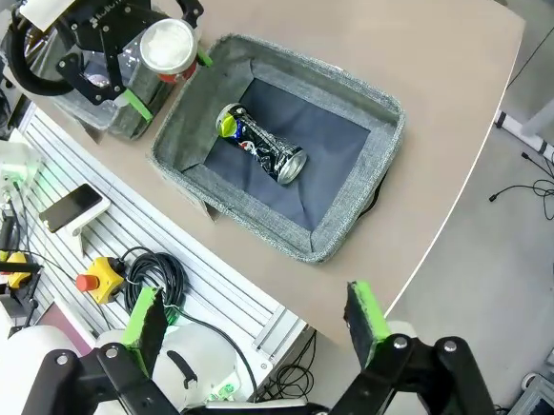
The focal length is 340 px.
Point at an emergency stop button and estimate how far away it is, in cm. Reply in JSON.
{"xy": [94, 283], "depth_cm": 66.2}
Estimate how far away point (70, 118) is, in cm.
66.5
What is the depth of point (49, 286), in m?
0.807
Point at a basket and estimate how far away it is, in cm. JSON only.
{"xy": [354, 216], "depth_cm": 37.1}
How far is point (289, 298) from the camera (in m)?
0.462
